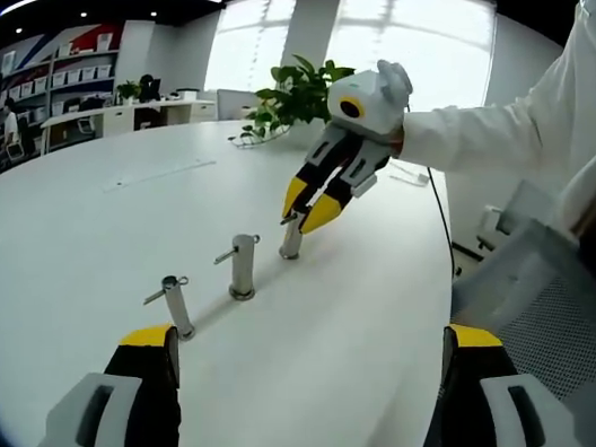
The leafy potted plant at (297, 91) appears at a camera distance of 0.75 m.
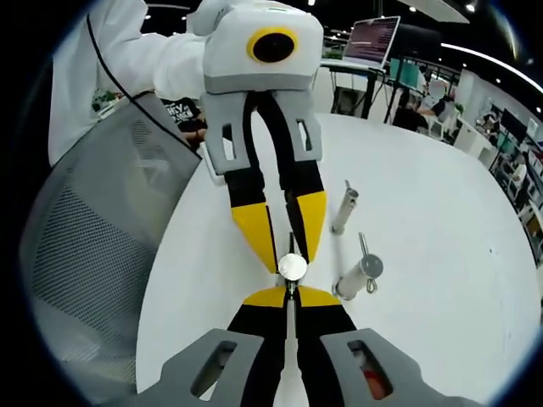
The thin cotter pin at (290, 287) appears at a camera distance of 0.12 m.
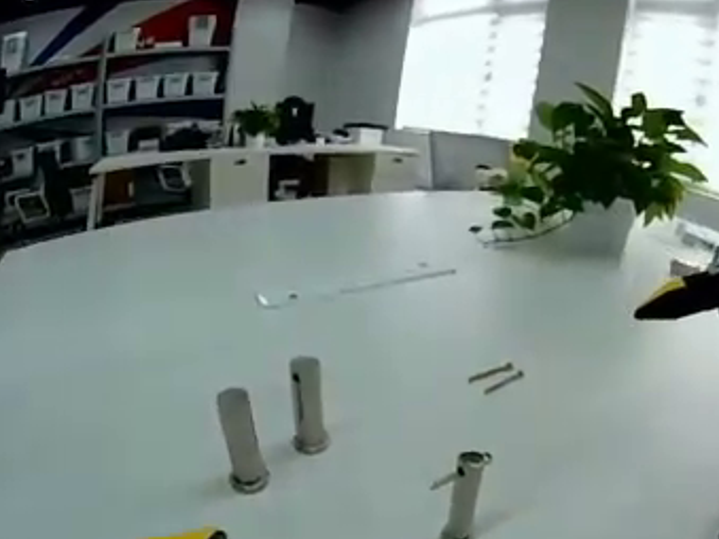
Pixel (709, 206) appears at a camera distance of 1.82 m.
